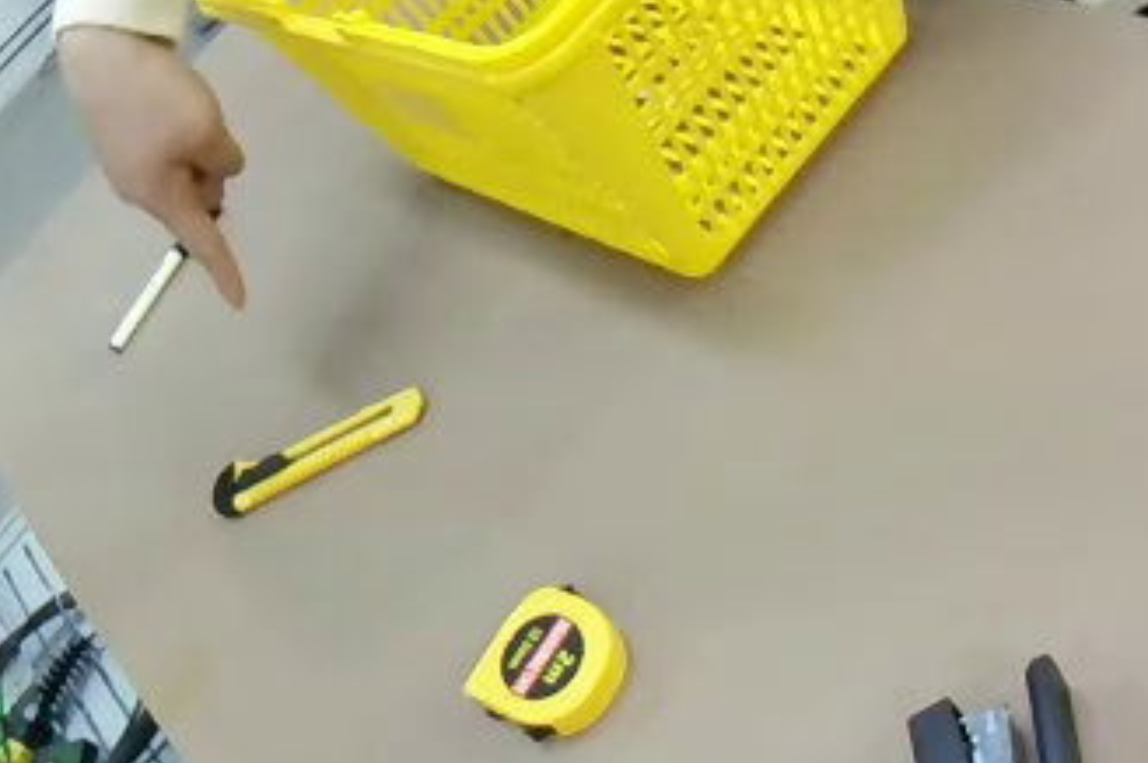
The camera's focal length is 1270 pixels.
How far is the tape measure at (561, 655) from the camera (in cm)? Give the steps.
True span ≈ 5.8 cm
Endpoints: (518, 723), (594, 605)
Apparent span = sqrt((594 - 518)^2 + (723 - 605)^2) = 140 px
Distance = focal length * true span / apparent span = 1270 * 5.8 / 140 = 52.6 cm
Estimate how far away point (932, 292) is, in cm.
55.2
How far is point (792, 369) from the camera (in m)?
0.568
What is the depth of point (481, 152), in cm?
64.5
